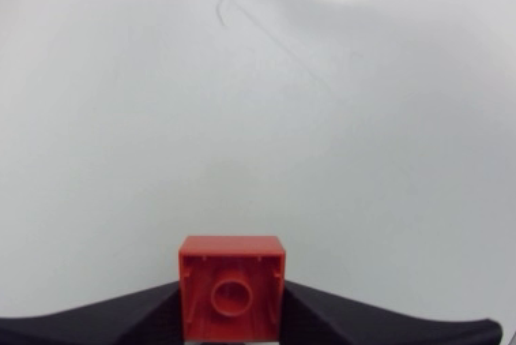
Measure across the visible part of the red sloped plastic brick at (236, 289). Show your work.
Physical span: about 3.2 cm
Endpoints: (180, 289), (282, 289)
Apparent span = 282 - 180 = 102 px
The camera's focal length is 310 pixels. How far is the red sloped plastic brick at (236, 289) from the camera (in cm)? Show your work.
Distance = focal length * physical span / apparent span = 310 * 3.2 / 102 = 9.7 cm
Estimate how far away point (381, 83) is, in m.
0.142
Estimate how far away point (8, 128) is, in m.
0.141
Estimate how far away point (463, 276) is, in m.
0.152
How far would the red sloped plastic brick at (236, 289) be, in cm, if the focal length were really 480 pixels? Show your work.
Distance = focal length * physical span / apparent span = 480 * 3.2 / 102 = 15.1 cm
